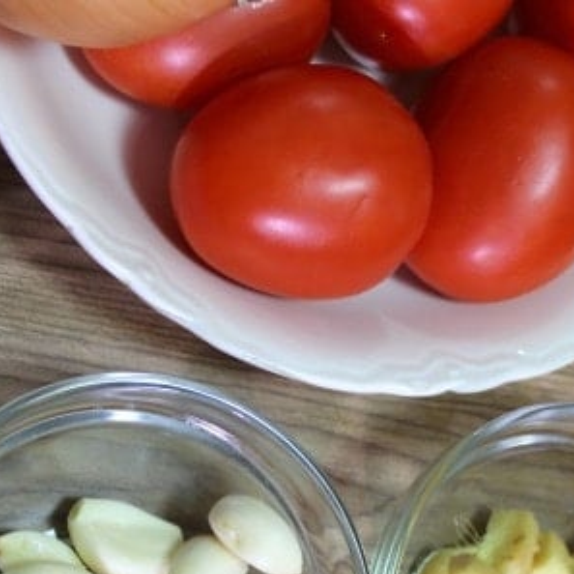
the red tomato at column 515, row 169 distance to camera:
45.4 centimeters
